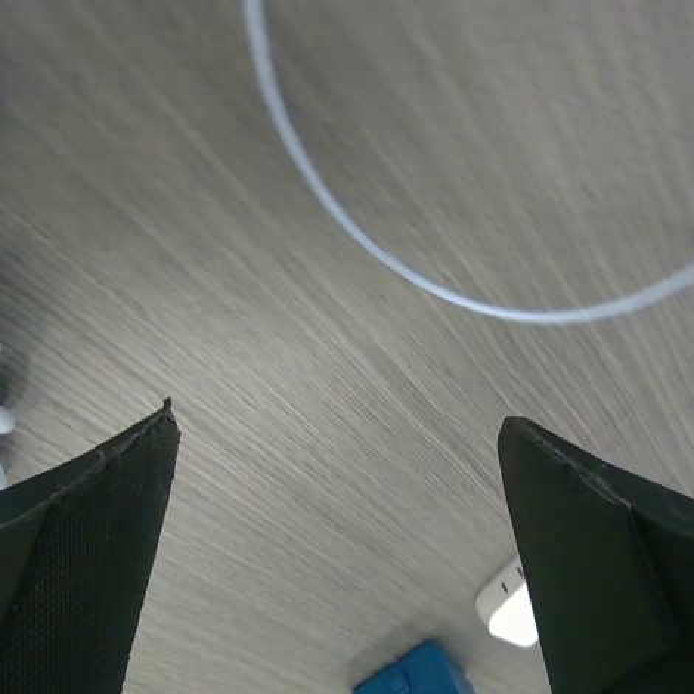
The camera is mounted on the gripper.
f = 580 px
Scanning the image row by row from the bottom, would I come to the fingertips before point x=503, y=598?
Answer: no
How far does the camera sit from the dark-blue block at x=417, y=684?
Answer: 318 mm
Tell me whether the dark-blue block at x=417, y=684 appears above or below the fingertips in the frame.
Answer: below
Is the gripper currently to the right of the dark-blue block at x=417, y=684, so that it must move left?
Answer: no
